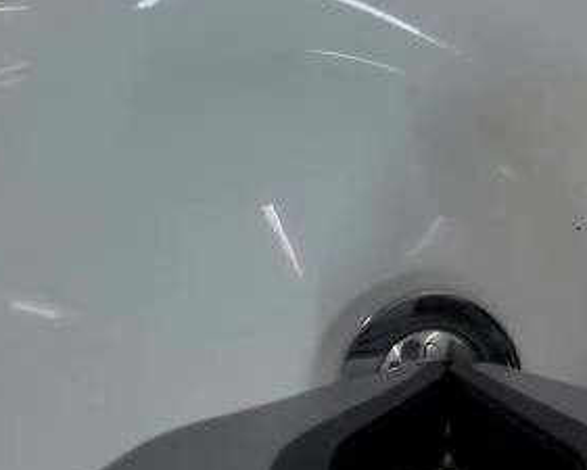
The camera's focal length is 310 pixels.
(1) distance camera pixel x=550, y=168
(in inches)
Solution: It's about 3.4 in away.
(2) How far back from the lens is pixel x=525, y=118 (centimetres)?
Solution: Maybe 8.6 cm.
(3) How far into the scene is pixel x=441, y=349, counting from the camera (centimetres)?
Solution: Pixel x=441, y=349 sits about 11.0 cm away.
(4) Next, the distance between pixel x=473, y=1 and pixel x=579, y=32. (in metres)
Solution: Roughly 0.047 m in a straight line.
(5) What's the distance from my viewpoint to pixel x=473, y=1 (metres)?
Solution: Depth: 0.086 m.
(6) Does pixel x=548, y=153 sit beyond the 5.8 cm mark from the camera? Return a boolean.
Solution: True
